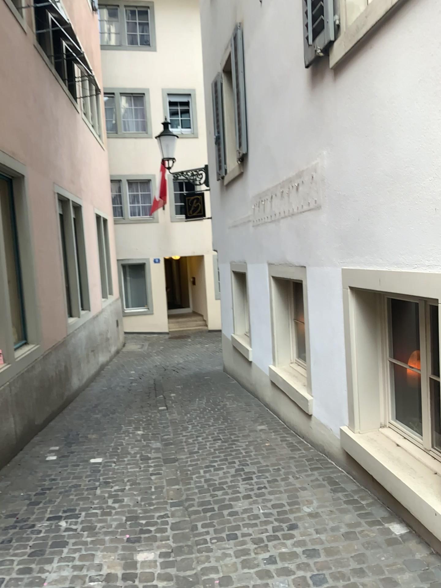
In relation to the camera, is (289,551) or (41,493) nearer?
(289,551)

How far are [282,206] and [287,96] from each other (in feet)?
3.23

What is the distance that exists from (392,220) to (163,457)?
9.38 ft

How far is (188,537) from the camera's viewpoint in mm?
2857

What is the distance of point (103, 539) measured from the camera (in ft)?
9.44

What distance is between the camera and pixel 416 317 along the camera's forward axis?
11.2ft

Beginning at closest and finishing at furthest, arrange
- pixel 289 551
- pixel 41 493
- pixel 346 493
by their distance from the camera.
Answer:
1. pixel 289 551
2. pixel 346 493
3. pixel 41 493

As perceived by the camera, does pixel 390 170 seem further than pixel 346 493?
No

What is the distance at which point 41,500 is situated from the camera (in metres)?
3.48

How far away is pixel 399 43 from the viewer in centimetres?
247

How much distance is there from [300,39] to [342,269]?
179 centimetres

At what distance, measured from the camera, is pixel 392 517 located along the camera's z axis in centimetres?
286

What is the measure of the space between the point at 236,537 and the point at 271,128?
11.5 ft

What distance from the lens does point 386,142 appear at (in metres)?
2.67

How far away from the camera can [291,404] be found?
4.73m

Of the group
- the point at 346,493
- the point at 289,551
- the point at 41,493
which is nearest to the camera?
the point at 289,551

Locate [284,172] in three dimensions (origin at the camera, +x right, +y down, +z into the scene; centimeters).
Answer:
(59, -104, 444)

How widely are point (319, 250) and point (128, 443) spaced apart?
2.64 m

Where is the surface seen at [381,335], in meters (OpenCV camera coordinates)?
(1.15, 0.34, 3.47)

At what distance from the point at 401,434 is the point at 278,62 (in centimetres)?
317

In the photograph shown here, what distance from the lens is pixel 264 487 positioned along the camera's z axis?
11.4 ft

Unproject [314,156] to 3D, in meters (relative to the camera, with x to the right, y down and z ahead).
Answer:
(0.74, -1.02, 3.80)
